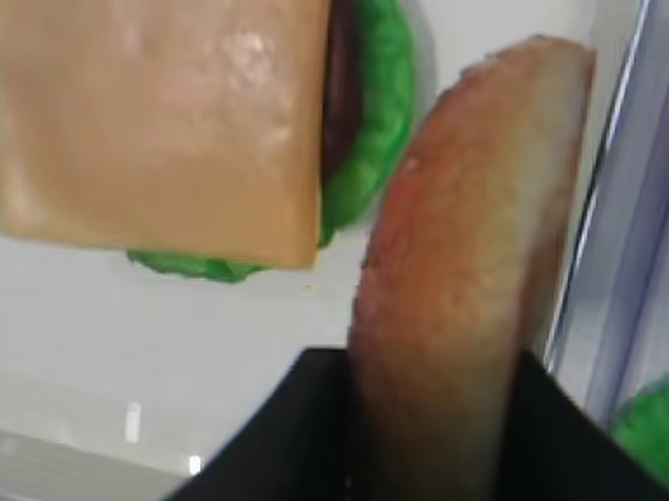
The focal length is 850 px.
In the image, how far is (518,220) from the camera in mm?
99

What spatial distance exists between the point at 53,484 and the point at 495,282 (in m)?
0.255

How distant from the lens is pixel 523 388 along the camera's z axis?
103 millimetres

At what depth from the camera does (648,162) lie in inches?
9.87

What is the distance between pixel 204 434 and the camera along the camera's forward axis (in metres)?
0.303

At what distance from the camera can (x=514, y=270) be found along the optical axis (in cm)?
9.8

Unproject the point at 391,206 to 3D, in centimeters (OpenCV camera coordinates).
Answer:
(0.7, -0.6, 10.8)

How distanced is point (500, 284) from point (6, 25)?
175 millimetres

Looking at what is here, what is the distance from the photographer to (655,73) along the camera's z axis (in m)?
0.245

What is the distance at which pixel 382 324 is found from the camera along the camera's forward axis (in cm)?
10.3

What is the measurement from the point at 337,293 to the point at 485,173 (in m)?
0.184

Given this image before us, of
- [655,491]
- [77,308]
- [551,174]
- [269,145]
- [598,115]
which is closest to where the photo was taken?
[655,491]

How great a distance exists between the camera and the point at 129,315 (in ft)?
0.982

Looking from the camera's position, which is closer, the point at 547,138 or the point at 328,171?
the point at 547,138

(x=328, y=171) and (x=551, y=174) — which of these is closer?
(x=551, y=174)

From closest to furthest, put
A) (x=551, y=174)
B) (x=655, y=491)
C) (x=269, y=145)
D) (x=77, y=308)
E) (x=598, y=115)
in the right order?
(x=655, y=491), (x=551, y=174), (x=269, y=145), (x=598, y=115), (x=77, y=308)

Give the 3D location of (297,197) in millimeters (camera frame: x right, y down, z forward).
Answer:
(-10, -14, 221)

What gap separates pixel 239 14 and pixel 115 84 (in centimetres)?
3.7

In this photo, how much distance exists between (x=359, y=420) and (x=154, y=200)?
0.134 metres

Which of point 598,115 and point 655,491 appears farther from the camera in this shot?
point 598,115

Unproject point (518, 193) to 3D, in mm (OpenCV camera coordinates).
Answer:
(22, -7, 100)

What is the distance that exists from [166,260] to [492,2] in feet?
0.407

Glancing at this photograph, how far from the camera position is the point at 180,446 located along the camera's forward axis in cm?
30.7
